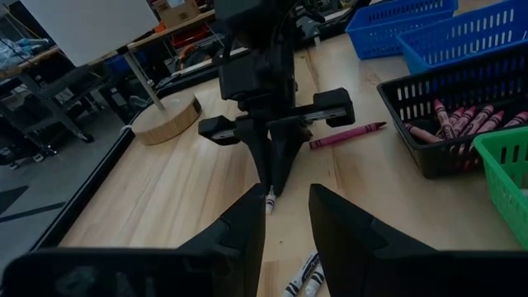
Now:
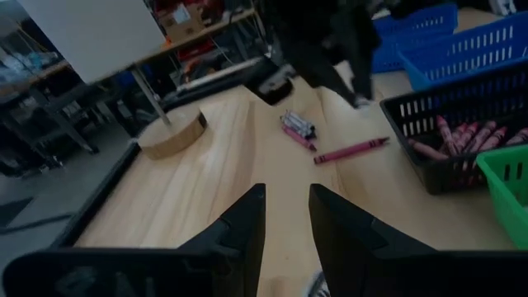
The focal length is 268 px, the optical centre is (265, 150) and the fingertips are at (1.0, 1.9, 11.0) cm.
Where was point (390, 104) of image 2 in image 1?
[388, 88]
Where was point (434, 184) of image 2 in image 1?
[430, 168]
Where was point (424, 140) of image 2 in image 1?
[421, 125]
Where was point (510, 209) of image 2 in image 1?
[507, 192]
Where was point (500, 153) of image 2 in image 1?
[497, 135]
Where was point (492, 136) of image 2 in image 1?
[489, 120]
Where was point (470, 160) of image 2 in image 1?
[467, 143]
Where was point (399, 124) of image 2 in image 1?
[396, 109]
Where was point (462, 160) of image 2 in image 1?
[459, 143]
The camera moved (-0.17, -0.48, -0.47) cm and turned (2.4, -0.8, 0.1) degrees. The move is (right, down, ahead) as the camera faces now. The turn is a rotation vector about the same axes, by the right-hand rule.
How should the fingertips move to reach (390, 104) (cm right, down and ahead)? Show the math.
Same point in image 1: (388, 88)
Lens distortion: small
Without the rotation = (388, 88) rotated by (-2.4, 0.8, -0.1) degrees = (391, 99)
Shift in y = 99 - 104 = -5 px, too small to triangulate
Estimated depth: about 28.5 cm
Right of the camera: about 13.4 cm
Down from the camera: about -5.0 cm
Offset = (right, down, depth) - fingertips = (13.4, -5.0, 28.5) - (1.0, 1.9, 11.0) = (12.4, -6.9, 17.5) cm
Between the fingers? no
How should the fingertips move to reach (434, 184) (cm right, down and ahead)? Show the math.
Same point in image 1: (430, 168)
Lens distortion: small
Without the rotation = (430, 168) rotated by (-2.4, 0.8, -0.1) degrees = (436, 179)
Shift in y = 179 - 184 = -5 px, too small to triangulate
Estimated depth: about 22.3 cm
Right of the camera = (x - centre x) * depth / focal length = (434 - 265) * 22.3 / 268 = 14.1 cm
Down from the camera = (y - centre y) * depth / focal length = (184 - 150) * 22.3 / 268 = 2.8 cm
Offset = (right, down, depth) - fingertips = (14.1, 2.8, 22.3) - (1.0, 1.9, 11.0) = (13.1, 0.9, 11.3) cm
Between the fingers? no
